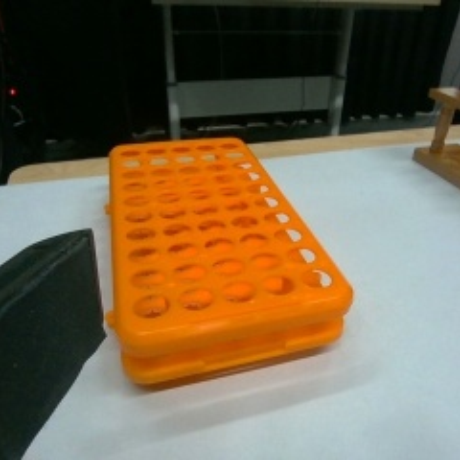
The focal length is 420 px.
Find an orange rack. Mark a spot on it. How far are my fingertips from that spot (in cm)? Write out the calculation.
Where the fingertips would meet: pixel (299, 258), depth: about 11.4 cm
Orange rack: pixel (213, 259), depth: about 24.4 cm
Forward = object depth - fingertip depth = 24.4 - 11.4 = 13.0 cm
Right of the fingertips: about -3.9 cm
Down from the fingertips: about 0.9 cm
Total distance = sqrt(forward^2 + right^2 + down^2) = sqrt(13.0^2 + (-3.9)^2 + 0.9^2) = 13.6 cm
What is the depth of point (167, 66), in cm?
161.7
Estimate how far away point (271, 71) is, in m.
2.073
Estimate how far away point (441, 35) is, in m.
2.501
